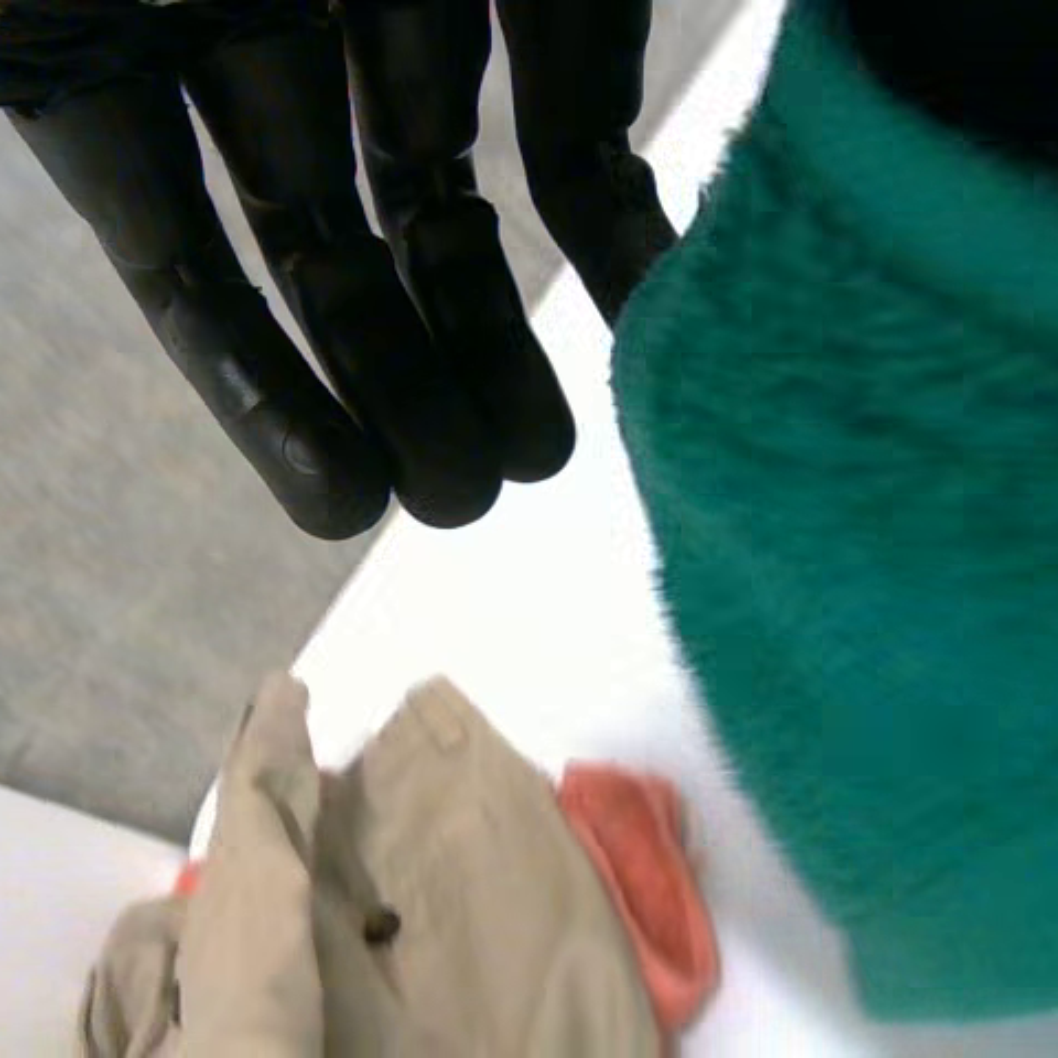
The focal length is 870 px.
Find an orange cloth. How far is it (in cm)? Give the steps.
Pixel: (640, 880)
Edges: (603, 763), (708, 994)
Size in the image = √((708 - 603)² + (994 - 763)²) = 254 px
Actual size ≈ 9.3 cm
Distance from the camera = focal length · actual size / size in the image = 870 · 9.3 / 254 = 31.9 cm
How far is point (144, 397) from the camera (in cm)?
59.5
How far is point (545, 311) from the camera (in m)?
0.70
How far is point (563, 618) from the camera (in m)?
0.46
